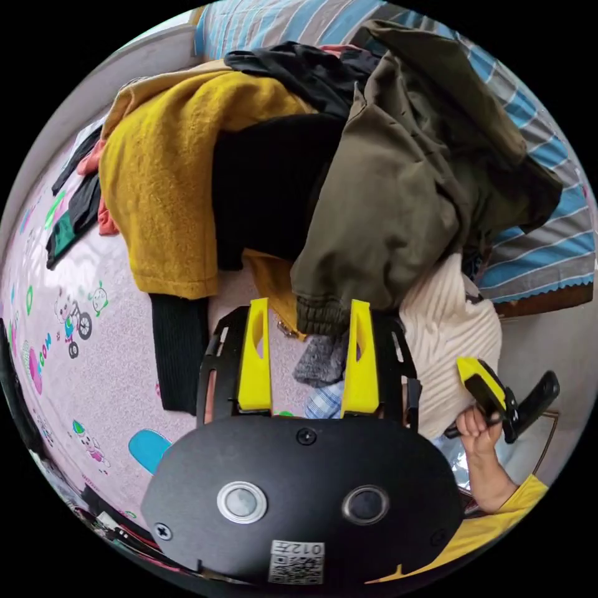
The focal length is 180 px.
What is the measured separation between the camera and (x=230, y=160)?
0.167 m

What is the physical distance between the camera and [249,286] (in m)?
0.306

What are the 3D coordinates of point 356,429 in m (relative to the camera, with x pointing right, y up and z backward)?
(0.018, -0.041, -0.048)

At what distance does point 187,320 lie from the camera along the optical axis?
268mm

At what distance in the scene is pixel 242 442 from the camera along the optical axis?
1.71 inches

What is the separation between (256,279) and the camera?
0.309 m

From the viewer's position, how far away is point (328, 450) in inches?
1.67

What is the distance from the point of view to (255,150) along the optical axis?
0.176 metres

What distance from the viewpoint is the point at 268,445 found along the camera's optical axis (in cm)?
4.4

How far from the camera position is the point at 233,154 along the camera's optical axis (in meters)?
0.164
